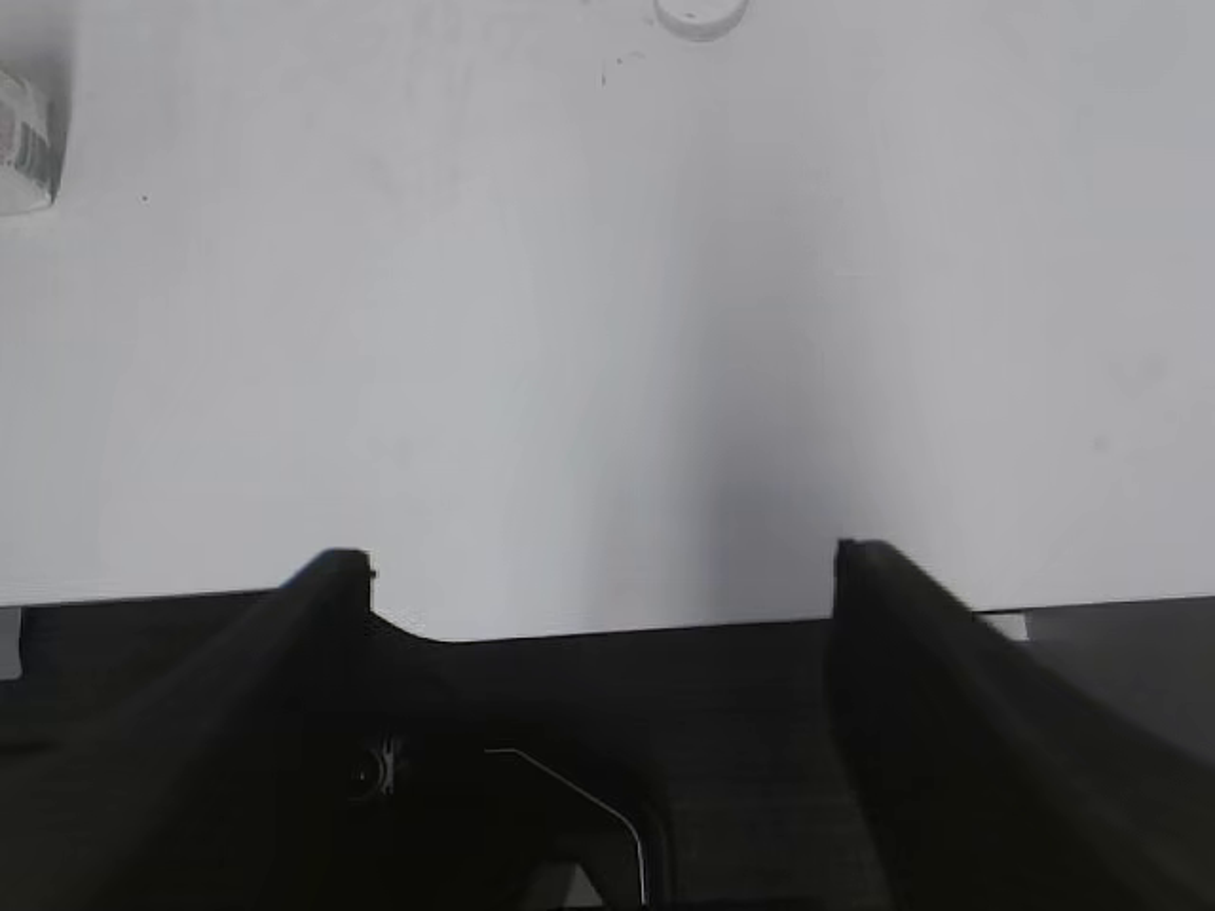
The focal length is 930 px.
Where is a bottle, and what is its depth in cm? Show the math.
Position in the image: (23, 143)
Edge pixels: (30, 82), (30, 211)
Size in the image = 211 − 82 = 129 px
Actual size ≈ 5.2 cm
Distance from the camera = focal length × actual size / size in the image = 930 × 5.2 / 129 = 37.5 cm
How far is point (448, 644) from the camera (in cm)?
34.8
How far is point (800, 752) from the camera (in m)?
1.139
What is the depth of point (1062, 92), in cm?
37.8
